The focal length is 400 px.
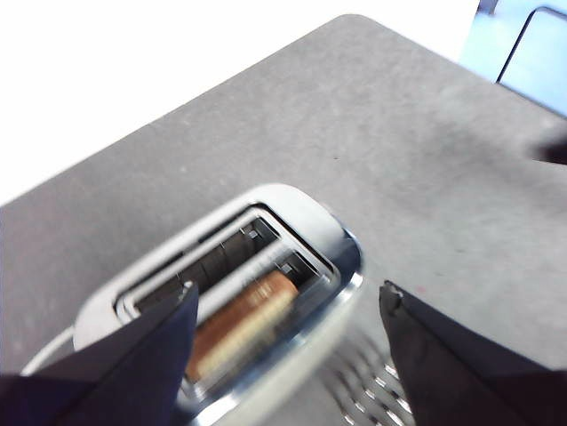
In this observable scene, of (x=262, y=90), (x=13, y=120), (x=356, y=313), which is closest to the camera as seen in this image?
(x=356, y=313)

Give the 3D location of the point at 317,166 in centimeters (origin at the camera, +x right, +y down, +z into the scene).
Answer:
(5.7, -7.7, 67.2)

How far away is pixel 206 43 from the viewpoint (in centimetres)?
72.2

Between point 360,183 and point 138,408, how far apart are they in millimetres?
591

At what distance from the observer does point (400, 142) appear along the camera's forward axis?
0.70 m

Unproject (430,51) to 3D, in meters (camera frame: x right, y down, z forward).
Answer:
(0.314, -0.345, 0.861)

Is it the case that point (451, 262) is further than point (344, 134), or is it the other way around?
point (344, 134)

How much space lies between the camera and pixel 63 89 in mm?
592

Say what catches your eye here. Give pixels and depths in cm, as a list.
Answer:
- bread (243, 321): 29.5 cm
- toaster (327, 231): 39.0 cm

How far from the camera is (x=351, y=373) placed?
0.49 meters

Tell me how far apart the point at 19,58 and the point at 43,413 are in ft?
1.97

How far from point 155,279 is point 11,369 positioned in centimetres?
28.4

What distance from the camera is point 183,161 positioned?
67.7 cm

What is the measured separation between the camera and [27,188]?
25.54 inches

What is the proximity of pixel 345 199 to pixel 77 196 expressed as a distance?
42.0 cm

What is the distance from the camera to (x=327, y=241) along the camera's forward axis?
1.260 feet

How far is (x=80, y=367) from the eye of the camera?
8.1 centimetres

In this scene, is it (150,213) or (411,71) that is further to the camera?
(411,71)
